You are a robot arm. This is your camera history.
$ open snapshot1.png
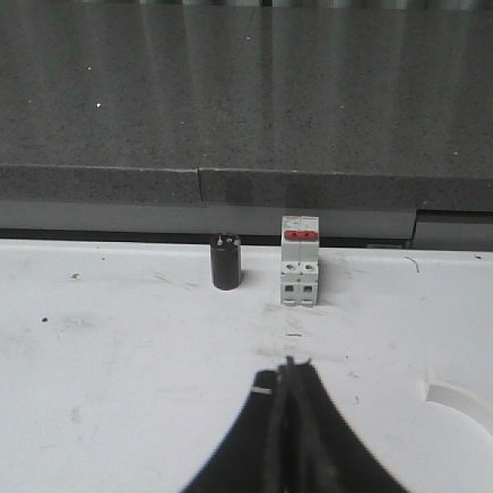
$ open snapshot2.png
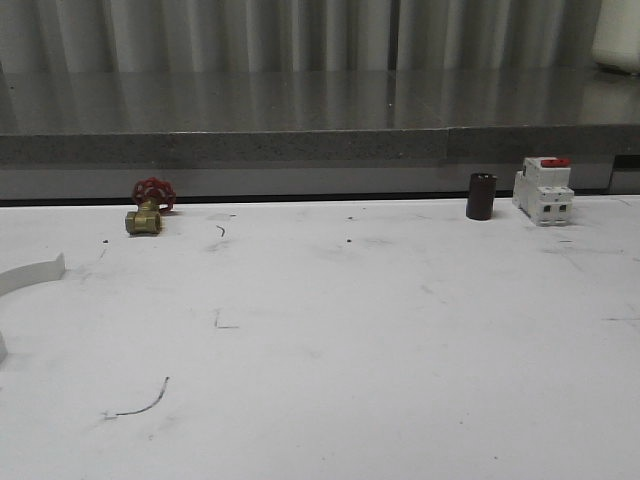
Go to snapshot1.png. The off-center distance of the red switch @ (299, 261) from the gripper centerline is 0.014 m right.
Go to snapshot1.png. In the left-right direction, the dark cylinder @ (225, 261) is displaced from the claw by 0.057 m left.
